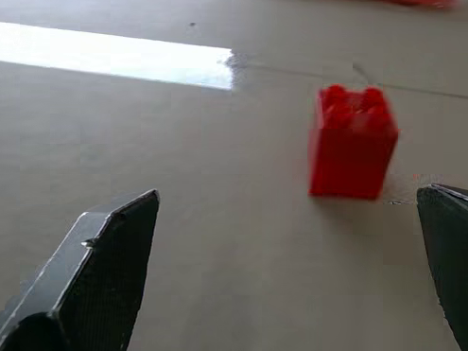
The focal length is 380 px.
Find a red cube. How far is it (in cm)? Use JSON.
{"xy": [355, 132], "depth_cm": 15.1}
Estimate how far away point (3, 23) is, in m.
0.31
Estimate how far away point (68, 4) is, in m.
0.35
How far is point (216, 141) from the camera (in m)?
0.19
